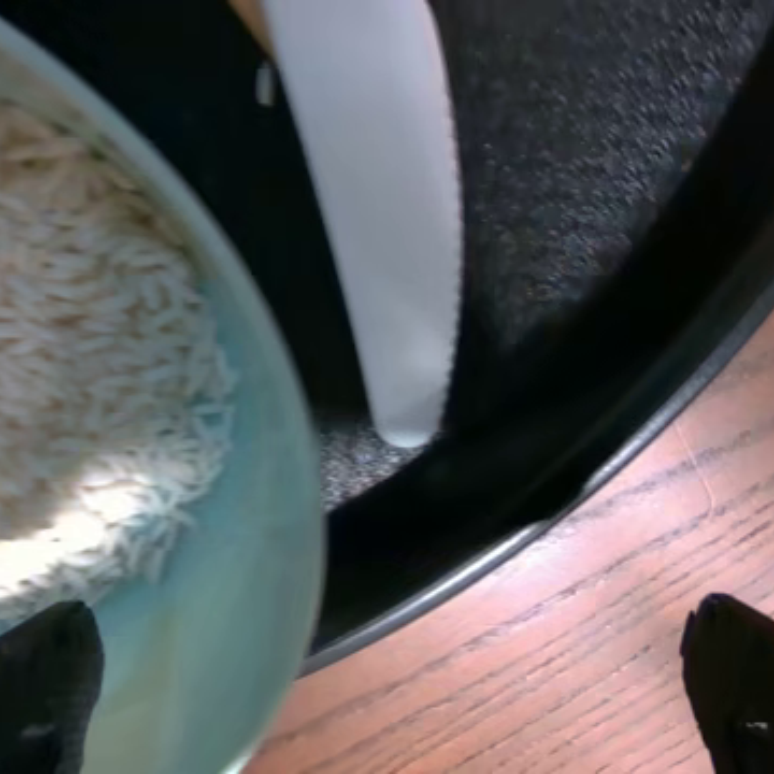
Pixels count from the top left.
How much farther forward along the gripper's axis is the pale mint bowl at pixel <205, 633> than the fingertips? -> Roughly 1.1 cm
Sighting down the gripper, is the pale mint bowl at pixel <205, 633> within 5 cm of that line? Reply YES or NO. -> YES
